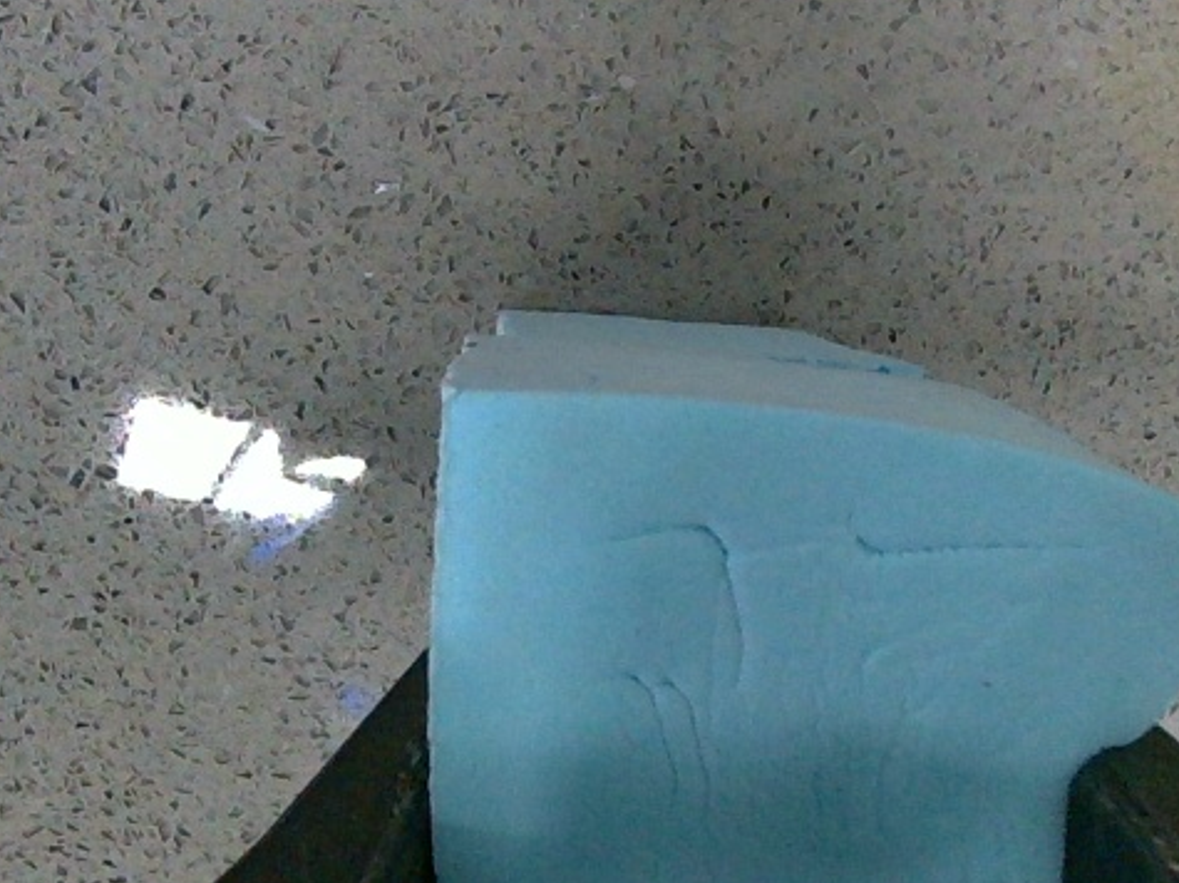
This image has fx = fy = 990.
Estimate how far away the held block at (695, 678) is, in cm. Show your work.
Real size ≈ 5.6 cm
Opposite edges: (429, 671), (1176, 693)
Size in the image = √((1176 - 429)² + (693 - 671)²) = 747 px
Distance = focal length × real size / size in the image = 990 × 5.6 / 747 = 7.4 cm
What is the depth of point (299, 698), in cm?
19.1
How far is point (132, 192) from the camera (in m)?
0.170
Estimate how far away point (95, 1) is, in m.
0.164
